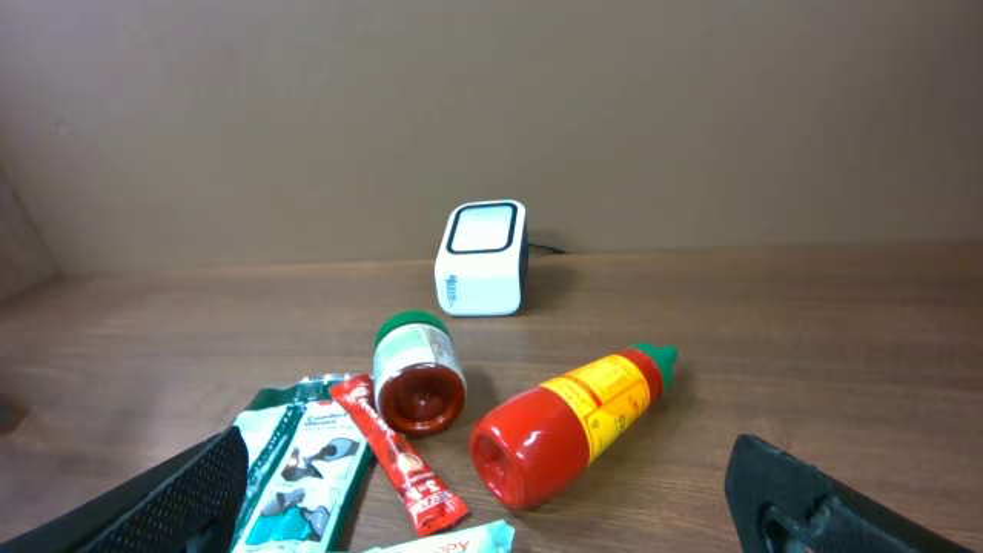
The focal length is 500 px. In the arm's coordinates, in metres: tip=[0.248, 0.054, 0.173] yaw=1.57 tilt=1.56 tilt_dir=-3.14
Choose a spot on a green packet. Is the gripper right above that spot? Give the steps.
Green packet: at (301, 437)
Spot straight below the gripper: below the picture
Gap right in the picture ≈ -0.165 m
Gap up in the picture ≈ 0.209 m
Picture right, in the arm's axes = (cos(yaw), sin(yaw)) = (cos(1.57), sin(1.57)) = (0.001, 1.000)
Picture up, in the arm's axes = (-sin(yaw), cos(yaw)) = (-1.000, 0.001)
Move = gap right * picture right + gap up * picture up = -0.165 * (0.001, 1.000) + 0.209 * (-1.000, 0.001) = (-0.209, -0.165) m
Goal = tip + move = (0.248, 0.054) + (-0.209, -0.165) = (0.039, -0.111) m
Distance to move = sqrt((-0.209)^2 + (-0.165)^2) = 0.266 m
Lined up (within 0.02 m)? 0.266 >= 0.02, so no
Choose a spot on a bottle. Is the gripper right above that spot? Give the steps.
Bottle: at (541, 437)
Spot straight below the gripper: below the picture
Gap right in the picture ≈ 0.011 m
Gap up in the picture ≈ 0.142 m
Picture right, in the arm's axes = (cos(yaw), sin(yaw)) = (cos(1.57), sin(1.57)) = (0.001, 1.000)
Picture up, in the arm's axes = (-sin(yaw), cos(yaw)) = (-1.000, 0.001)
Move = gap right * picture right + gap up * picture up = 0.011 * (0.001, 1.000) + 0.142 * (-1.000, 0.001) = (-0.142, 0.011) m
Goal = tip + move = (0.248, 0.054) + (-0.142, 0.011) = (0.106, 0.065) m
Distance to move = sqrt((-0.142)^2 + 0.011^2) = 0.142 m
Lined up (within 0.02 m)? 0.142 >= 0.02, so no
